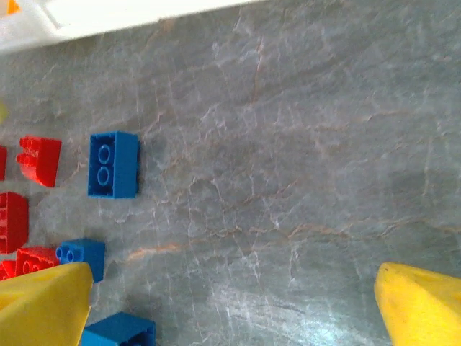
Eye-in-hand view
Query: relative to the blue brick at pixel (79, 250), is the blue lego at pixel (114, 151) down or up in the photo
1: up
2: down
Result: 1
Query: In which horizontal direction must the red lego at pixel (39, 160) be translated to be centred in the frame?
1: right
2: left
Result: 1
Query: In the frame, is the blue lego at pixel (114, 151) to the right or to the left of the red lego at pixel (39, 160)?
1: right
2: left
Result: 1
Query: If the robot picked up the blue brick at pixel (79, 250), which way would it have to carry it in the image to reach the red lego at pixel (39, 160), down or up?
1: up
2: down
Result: 1
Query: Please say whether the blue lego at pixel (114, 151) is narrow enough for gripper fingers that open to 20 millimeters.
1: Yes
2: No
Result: 2
